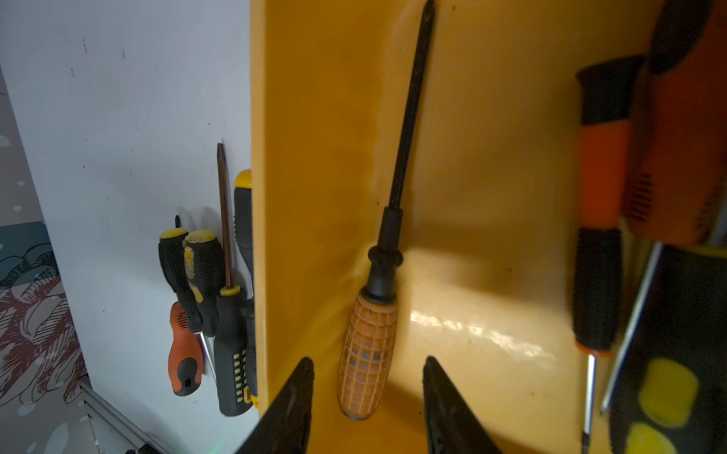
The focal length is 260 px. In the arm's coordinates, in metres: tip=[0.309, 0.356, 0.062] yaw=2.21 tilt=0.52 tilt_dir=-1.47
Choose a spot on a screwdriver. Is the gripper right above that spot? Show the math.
Screwdriver: pixel (370, 353)
Spot straight below the gripper: (389, 331)
Error right in the image ≈ -0.008 m
Error up in the image ≈ -0.010 m
Image right, in the arm's axes = (cos(yaw), sin(yaw)) = (cos(2.21), sin(2.21)) = (-0.597, 0.803)
Image up, in the arm's axes = (-sin(yaw), cos(yaw)) = (-0.803, -0.597)
Move = error right * image right + error up * image up = -0.008 * (-0.597, 0.803) + (-0.010) * (-0.803, -0.597) = (0.013, 0.000) m
Goal = tip + move = (0.309, 0.356) + (0.013, 0.000) = (0.322, 0.356) m
Length of the move = sqrt(0.013^2 + 0.000^2) = 0.013 m
Lined up (within 0.02 m)? 0.013 < 0.02, so yes
